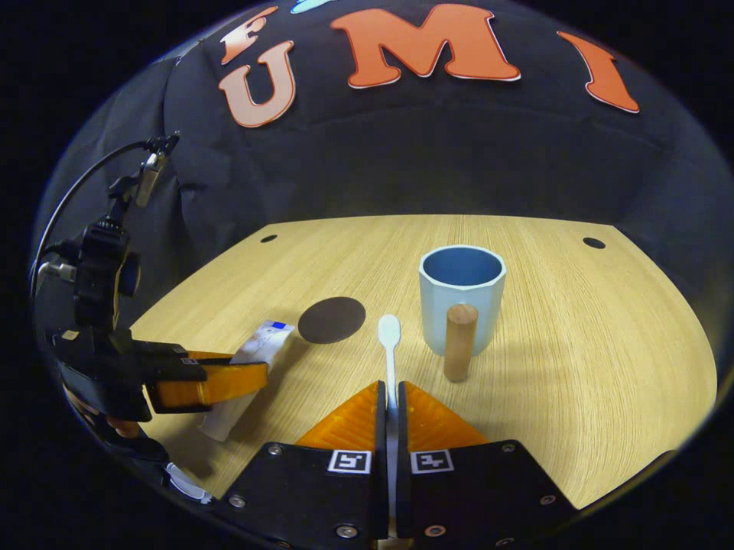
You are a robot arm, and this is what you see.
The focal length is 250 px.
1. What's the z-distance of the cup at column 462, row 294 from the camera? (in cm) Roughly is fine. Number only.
16
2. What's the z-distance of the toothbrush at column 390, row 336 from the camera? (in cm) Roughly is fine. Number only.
16
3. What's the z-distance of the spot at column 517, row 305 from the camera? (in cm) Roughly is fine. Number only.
25
